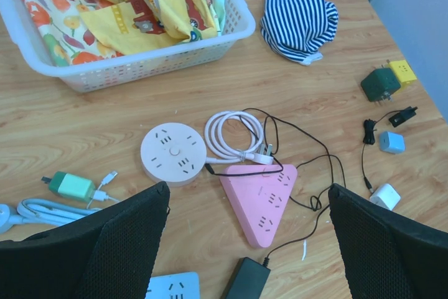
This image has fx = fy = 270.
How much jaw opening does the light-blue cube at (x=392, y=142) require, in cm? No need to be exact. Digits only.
5

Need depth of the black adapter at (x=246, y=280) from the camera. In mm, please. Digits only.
375

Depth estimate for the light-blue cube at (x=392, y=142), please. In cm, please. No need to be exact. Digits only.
58

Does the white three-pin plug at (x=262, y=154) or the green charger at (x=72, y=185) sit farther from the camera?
white three-pin plug

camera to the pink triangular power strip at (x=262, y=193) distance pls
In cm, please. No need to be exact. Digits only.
43

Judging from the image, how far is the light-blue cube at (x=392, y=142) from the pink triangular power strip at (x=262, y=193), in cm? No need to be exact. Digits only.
34

